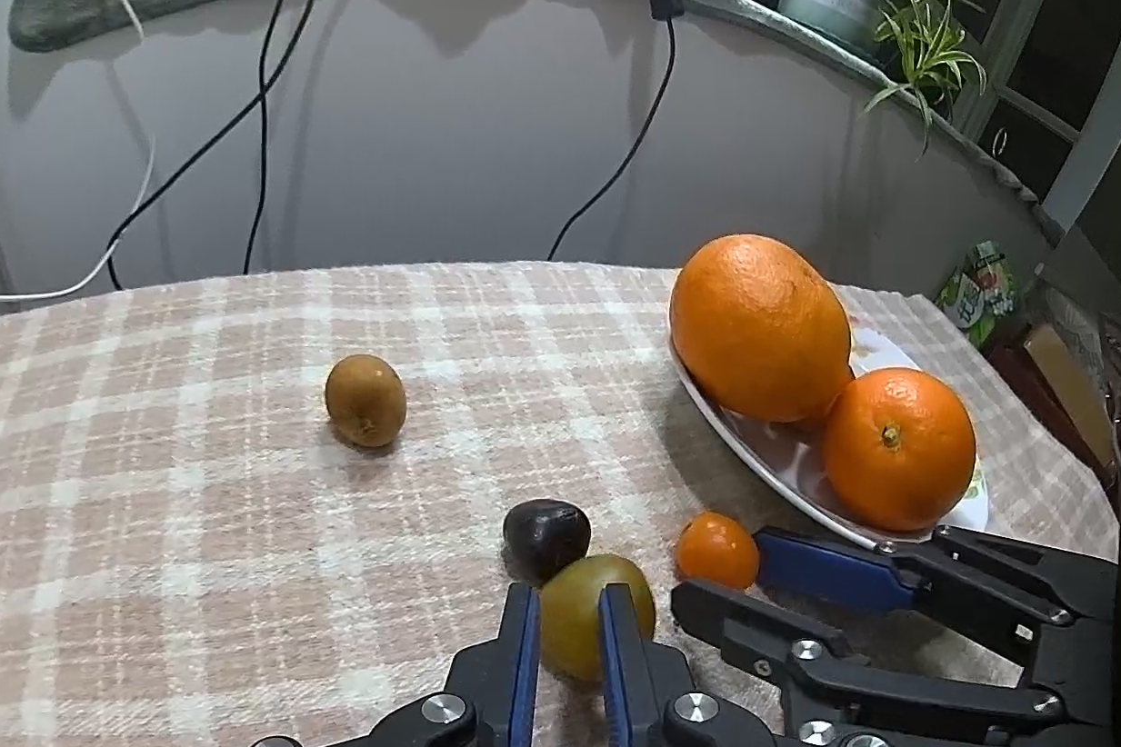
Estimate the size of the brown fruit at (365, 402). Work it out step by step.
Actual size: about 3.1 cm
Edges: (365, 354), (365, 451)
Size in pixels = 451 - 354 = 97 px
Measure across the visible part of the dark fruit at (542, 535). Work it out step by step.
Actual size: about 2.6 cm
Edges: (507, 562), (579, 509)
Size in pixels = sqrt((579 - 507)^2 + (562 - 509)^2) = 89 px
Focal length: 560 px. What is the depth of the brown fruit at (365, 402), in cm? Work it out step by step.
Distance from the camera = focal length * actual size / size in pixels = 560 * 3.1 / 97 = 17.9 cm
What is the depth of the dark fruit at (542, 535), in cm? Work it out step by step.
Distance from the camera = focal length * actual size / size in pixels = 560 * 2.6 / 89 = 16.4 cm
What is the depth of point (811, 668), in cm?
10.6
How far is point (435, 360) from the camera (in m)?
0.22
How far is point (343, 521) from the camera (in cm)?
15.8
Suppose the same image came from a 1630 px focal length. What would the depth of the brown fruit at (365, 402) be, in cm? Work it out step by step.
Distance from the camera = focal length * actual size / size in pixels = 1630 * 3.1 / 97 = 52.1 cm
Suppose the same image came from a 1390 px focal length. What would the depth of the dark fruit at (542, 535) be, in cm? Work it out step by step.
Distance from the camera = focal length * actual size / size in pixels = 1390 * 2.6 / 89 = 40.6 cm
